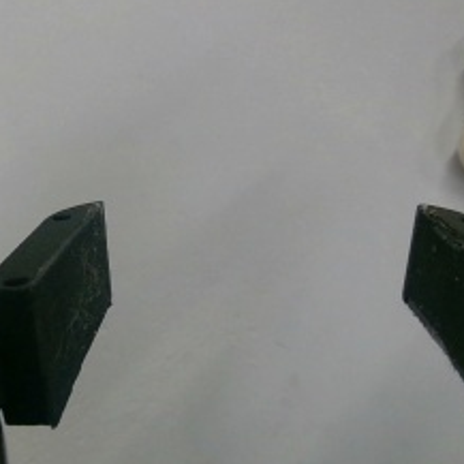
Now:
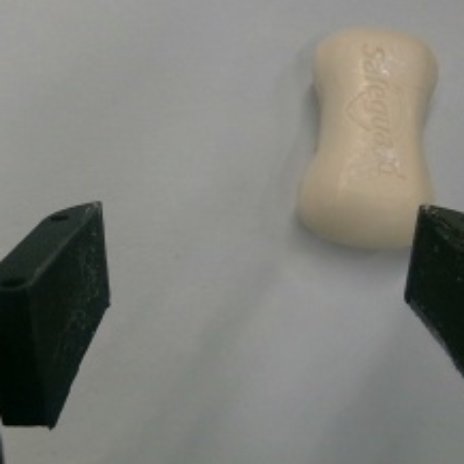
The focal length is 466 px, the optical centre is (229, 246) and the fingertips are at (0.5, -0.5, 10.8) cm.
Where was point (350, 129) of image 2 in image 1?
out of view
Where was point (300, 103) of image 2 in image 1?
[457, 79]
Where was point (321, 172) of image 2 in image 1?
out of view
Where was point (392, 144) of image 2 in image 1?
out of view
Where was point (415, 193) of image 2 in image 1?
out of view
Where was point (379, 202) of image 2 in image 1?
out of view
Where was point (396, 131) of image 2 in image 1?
out of view
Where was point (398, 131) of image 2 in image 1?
out of view
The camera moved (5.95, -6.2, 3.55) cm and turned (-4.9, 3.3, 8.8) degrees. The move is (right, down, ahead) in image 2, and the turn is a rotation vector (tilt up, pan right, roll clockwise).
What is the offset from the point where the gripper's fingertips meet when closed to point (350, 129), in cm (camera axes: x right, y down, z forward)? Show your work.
Match in image 1: out of view, so can't triangulate
Estimated depth: about 17.2 cm
Right of the camera = (x - centre x) * depth / focal length = (350 - 229) * 17.2 / 466 = 4.5 cm
Down from the camera = (y - centre y) * depth / focal length = (129 - 246) * 17.2 / 466 = -4.3 cm
Offset = (right, down, depth) - fingertips = (4.5, -4.3, 17.2) - (0.5, -0.5, 10.8) = (4.0, -3.8, 6.4) cm
Would the fingertips close on that exact spot? no
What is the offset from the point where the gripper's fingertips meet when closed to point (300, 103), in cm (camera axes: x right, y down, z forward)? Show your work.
Match in image 1: (457, 79)
Lens distortion: small
With the camera's turn undone = (457, 79) rotated by (4.9, -3.3, -8.8) degrees = (401, 6)
Shift in x = 401 - 300 = 101 px
Pixels from centre = 401 - 229 = 172 px
Depth = (focal length * move right - pixels from centre * move ahead) / shift = (466 * 5.95 - 172 * 3.55) / 101 = (2772.7 - 610.6) / 101 = 2162.1 / 101 = 21.4 cm
Right of the camera = (x - centre x) * depth / focal length = (300 - 229) * 21.4 / 466 = 3.3 cm
Down from the camera = (y - centre y) * depth / focal length = (103 - 246) * 21.4 / 466 = -6.6 cm
Offset = (right, down, depth) - fingertips = (3.3, -6.6, 21.4) - (0.5, -0.5, 10.8) = (2.8, -6.1, 10.6) cm
Would the fingertips close on that exact spot? no
